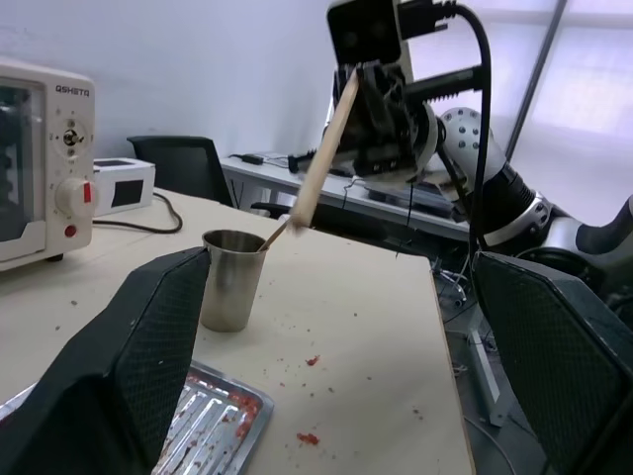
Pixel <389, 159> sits 24 centimeters from the camera.
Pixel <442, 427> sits 31 centimeters from the camera.
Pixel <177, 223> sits 64 centimeters from the camera.
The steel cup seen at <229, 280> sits 35 centimeters from the camera.
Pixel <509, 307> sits 9 centimeters from the camera.
